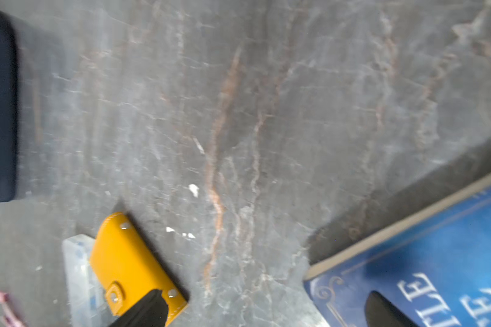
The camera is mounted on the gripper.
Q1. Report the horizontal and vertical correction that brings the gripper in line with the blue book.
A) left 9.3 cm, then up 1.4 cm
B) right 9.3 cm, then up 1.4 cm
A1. B

